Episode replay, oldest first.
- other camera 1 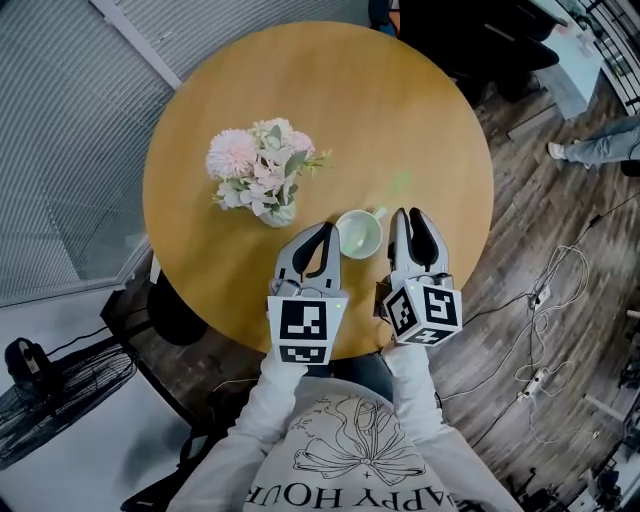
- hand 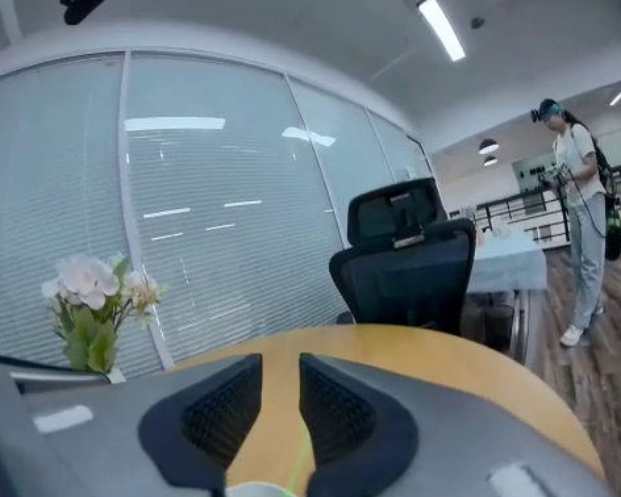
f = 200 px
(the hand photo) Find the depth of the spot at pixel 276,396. 37.3 centimetres
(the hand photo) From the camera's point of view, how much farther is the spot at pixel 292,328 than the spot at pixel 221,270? 17.2 centimetres
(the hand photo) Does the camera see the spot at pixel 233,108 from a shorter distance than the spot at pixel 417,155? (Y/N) Y
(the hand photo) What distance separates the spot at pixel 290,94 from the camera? 125.7 centimetres
